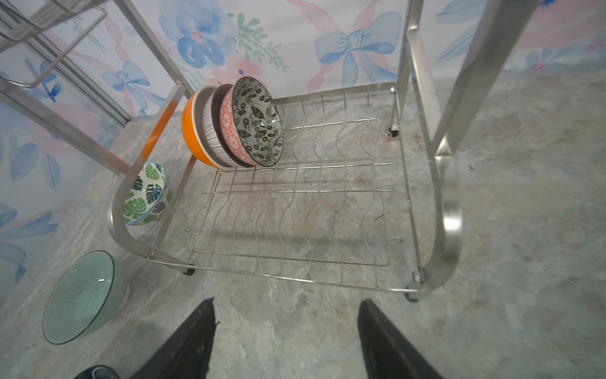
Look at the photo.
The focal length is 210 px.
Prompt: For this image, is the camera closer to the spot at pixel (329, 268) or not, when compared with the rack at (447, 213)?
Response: no

